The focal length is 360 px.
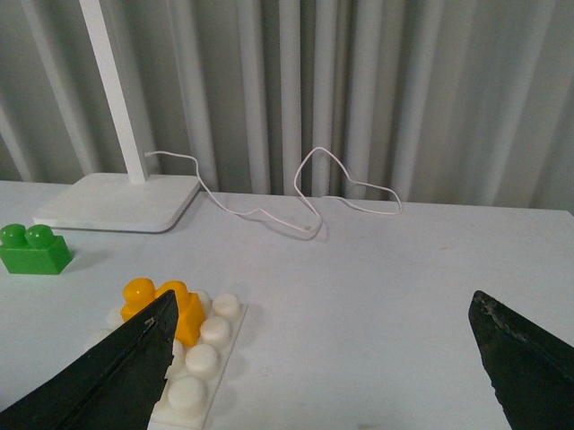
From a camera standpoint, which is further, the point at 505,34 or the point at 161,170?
the point at 161,170

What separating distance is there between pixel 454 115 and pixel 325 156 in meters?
0.203

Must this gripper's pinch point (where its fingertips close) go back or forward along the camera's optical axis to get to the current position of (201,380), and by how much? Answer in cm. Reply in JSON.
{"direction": "forward", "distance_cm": 18.3}

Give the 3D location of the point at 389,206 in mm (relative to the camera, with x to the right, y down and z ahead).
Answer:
(160, -20, 559)

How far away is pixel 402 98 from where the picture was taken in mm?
528

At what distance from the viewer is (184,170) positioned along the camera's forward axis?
2.130 ft

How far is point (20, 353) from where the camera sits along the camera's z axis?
33.1 centimetres

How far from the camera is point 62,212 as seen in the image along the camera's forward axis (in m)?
0.528

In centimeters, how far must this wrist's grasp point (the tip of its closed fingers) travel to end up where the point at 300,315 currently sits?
27.6

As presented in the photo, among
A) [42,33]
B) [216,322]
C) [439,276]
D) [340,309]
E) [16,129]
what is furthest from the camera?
[16,129]

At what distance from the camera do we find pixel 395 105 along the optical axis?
542 millimetres

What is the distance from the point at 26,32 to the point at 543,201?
0.892 m

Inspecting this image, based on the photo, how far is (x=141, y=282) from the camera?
307 mm

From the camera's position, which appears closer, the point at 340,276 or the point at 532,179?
the point at 340,276

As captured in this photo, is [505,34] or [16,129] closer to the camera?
[505,34]

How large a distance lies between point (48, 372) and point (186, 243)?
0.210 m

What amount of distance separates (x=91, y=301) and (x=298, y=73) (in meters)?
0.399

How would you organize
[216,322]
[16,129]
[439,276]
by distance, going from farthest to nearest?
[16,129] > [439,276] > [216,322]

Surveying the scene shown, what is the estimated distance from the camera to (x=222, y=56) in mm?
548

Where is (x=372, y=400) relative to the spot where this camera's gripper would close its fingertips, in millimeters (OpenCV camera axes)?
(61, 124, 186)

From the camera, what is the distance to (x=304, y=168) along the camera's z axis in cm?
59.0

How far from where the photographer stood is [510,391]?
0.084m

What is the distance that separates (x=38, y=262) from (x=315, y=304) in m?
0.328

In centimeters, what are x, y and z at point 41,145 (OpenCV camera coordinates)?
(-48.5, -14.6, 69.9)

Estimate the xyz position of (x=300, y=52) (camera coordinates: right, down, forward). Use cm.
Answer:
(1.8, -23.8, 50.5)

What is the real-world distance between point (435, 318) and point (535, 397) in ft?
0.998

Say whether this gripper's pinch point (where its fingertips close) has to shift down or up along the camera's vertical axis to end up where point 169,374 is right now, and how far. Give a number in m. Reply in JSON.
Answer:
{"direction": "down", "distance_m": 0.104}
